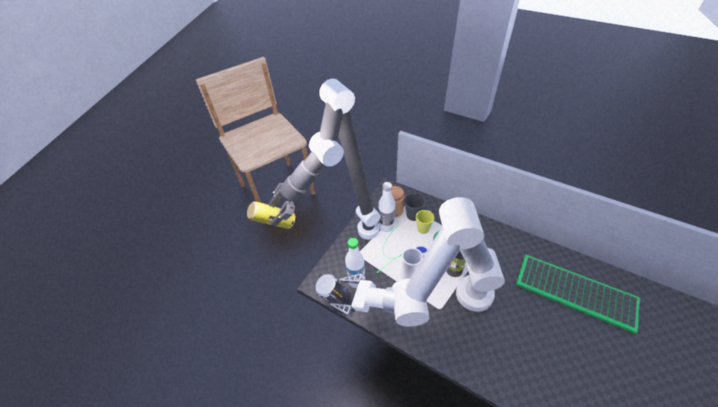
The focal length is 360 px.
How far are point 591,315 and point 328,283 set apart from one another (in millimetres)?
840

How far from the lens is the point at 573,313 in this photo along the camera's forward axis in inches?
45.94

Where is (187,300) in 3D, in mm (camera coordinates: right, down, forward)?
(-980, 554, 2076)

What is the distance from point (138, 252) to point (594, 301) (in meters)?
2.456

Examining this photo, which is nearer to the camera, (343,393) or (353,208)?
(343,393)

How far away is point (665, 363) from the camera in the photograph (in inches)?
41.53

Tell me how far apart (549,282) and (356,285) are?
0.654 m

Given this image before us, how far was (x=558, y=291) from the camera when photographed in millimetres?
1202

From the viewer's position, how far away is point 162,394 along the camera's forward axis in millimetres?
1749

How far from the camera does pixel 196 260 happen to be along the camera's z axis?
7.401 feet

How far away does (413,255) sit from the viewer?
4.113 ft

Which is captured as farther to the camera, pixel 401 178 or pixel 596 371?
pixel 401 178

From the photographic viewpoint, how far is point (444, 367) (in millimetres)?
1076

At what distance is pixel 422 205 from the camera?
1380 mm

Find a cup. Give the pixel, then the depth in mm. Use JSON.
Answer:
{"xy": [424, 218], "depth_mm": 1405}

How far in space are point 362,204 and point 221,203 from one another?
1638 millimetres

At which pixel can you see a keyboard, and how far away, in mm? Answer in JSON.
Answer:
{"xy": [580, 292], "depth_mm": 1194}

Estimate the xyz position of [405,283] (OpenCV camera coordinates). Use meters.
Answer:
(0.130, 0.221, 1.005)

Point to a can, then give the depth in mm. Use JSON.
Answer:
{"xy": [333, 290], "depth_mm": 1113}

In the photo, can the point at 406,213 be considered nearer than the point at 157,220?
Yes

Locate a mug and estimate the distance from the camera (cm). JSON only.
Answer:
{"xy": [411, 259], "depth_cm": 127.1}
